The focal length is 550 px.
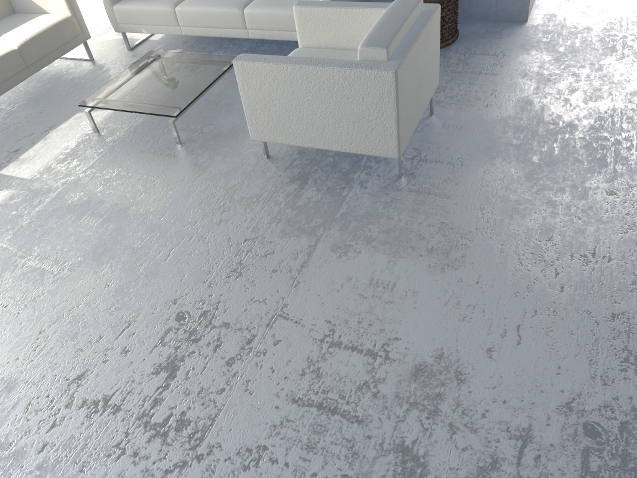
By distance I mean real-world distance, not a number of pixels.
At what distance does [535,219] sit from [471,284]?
1.58 feet

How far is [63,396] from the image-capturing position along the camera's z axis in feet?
6.61

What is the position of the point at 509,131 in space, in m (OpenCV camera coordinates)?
(1.00, -0.56, 2.90)

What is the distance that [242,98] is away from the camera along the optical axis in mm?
2695

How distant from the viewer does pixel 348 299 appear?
86.0 inches

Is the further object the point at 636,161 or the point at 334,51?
the point at 334,51

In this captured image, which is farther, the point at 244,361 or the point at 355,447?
the point at 244,361

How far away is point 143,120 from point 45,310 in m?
1.56

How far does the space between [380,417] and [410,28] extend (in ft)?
5.78

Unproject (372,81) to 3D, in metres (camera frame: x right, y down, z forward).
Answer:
(0.23, -0.67, 2.35)

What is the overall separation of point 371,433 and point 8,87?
3423 millimetres

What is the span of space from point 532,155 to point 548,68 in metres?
0.94

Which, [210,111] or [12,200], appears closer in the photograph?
[12,200]

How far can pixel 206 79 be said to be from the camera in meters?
3.39

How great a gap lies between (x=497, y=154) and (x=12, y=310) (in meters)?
2.37

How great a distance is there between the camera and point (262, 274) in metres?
2.35

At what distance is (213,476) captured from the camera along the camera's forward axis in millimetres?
1718

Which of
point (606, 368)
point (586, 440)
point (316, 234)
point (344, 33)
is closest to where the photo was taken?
point (586, 440)

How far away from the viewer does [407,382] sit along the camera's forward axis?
188 centimetres

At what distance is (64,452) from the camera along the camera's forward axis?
1846 mm

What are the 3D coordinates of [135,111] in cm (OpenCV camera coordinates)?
(-106, -74, 320)

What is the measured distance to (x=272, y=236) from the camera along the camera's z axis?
252 cm

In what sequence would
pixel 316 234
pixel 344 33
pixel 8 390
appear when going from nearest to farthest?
1. pixel 8 390
2. pixel 316 234
3. pixel 344 33
